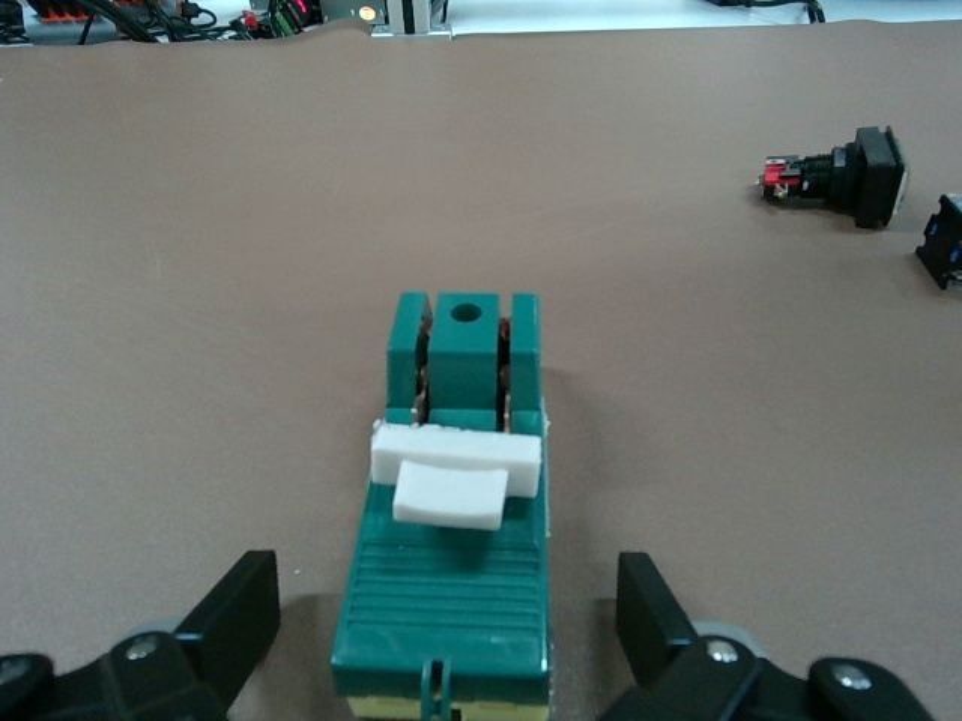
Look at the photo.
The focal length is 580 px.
(1) Hand placement for shoving the black push-button @ column 844, row 177 away from the gripper: left or right side of it, from the camera's view?
Solution: Left.
(2) If someone who confuses left with right were asked to point at the object on the left here, which would they point at, the black push-button @ column 844, row 177 or the load switch?
Solution: The black push-button.
(3) Moving at the same steady speed straight from the camera, which could the gripper reach last, the load switch or the black push-button @ column 844, row 177?
Solution: The black push-button.
